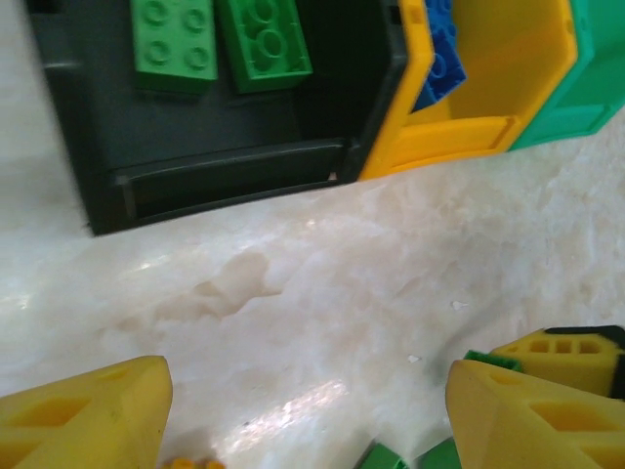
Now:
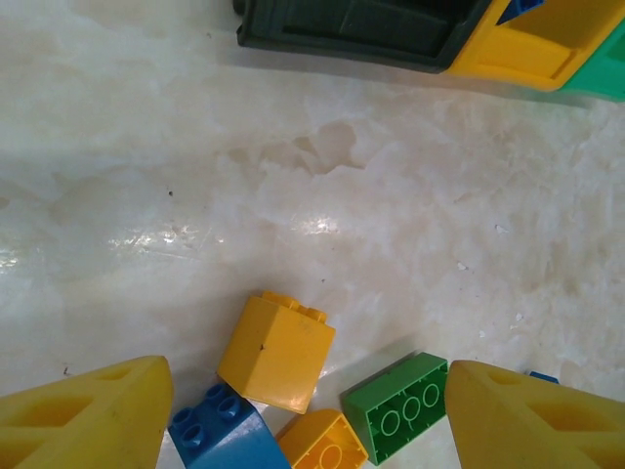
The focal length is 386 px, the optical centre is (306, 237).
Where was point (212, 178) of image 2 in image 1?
[99, 358]
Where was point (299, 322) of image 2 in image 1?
out of view
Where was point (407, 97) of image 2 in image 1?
[327, 198]
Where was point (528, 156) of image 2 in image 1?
[485, 216]
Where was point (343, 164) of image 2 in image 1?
[256, 296]
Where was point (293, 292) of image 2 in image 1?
[211, 446]
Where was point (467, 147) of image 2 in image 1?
[407, 229]
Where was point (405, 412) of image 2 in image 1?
out of view
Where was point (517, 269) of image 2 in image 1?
[482, 340]
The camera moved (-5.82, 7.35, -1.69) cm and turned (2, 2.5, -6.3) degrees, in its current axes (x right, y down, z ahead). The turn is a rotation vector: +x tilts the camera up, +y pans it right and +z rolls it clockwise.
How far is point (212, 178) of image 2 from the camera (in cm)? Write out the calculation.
Same point in image 1: (99, 358)
Lens distortion: small
With the camera's turn undone = (99, 358) rotated by (-2, -2.5, 6.3) degrees = (61, 351)
Shift in y = 351 - 178 = 173 px
Pixels from centre = 351 - 237 = 114 px
Depth = (focal length * move down - pixels from centre * move ahead) / shift = (386 * 7.35 - 114 * (-1.69)) / 173 = (2837.1 - (-192.66)) / 173 = 3029.76 / 173 = 17.5 cm
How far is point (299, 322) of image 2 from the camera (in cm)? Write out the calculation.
Same point in image 1: out of view, so can't triangulate
Estimated depth ~ 16.1 cm
